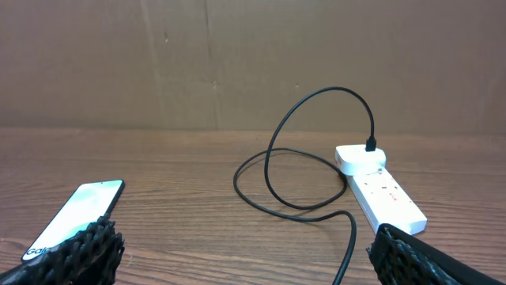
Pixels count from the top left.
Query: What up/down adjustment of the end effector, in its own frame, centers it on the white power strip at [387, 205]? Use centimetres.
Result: The up/down move of the end effector in its own frame that lines it up with the white power strip at [387, 205] is 14.5 cm down.
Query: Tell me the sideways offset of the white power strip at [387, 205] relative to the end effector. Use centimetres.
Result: For the white power strip at [387, 205]: 17.9 cm to the right.
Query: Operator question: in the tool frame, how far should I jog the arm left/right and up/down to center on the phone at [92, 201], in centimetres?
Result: In the gripper's frame, pointing the fingers straight at the phone at [92, 201] calls for a shift of 24.7 cm to the left and 17.7 cm down.
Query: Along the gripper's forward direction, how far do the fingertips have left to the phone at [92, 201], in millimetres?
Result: The phone at [92, 201]: 247 mm.
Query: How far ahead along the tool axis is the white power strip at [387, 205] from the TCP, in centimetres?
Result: That'd be 20.0 cm.
